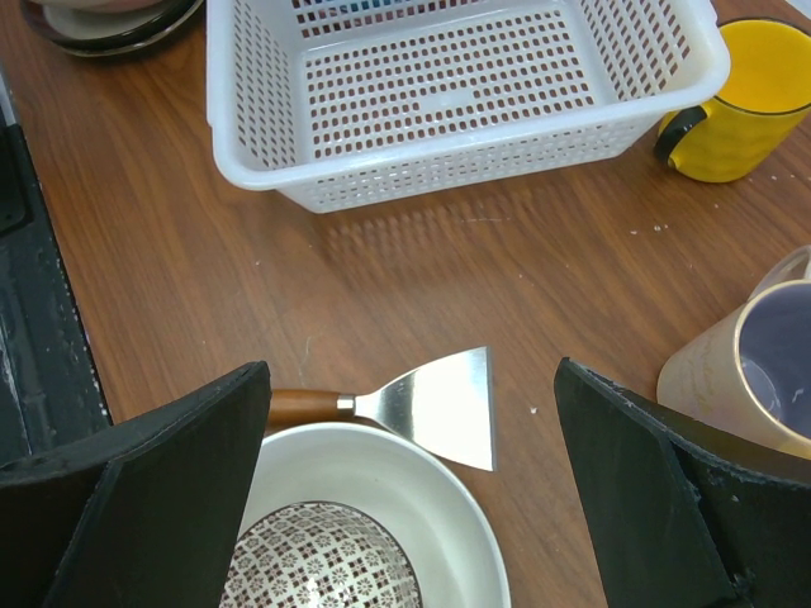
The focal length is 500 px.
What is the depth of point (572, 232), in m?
0.401
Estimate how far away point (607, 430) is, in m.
0.109
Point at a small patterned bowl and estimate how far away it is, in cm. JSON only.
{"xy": [317, 554], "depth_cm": 27.6}
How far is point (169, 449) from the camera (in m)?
0.089
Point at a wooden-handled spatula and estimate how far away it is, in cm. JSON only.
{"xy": [437, 405], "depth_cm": 36.1}
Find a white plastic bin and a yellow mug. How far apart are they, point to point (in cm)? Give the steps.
White plastic bin: pixel (347, 101), depth ≈ 46.5 cm
Yellow mug: pixel (716, 139), depth ≈ 35.4 cm
Gap across the image ≈ 28.9 cm
Depth gap = 46.5 − 35.4 = 11.1 cm
Total distance = √(gap across the image² + depth gap²) = √(28.9² + 11.1²) = 31.0 cm
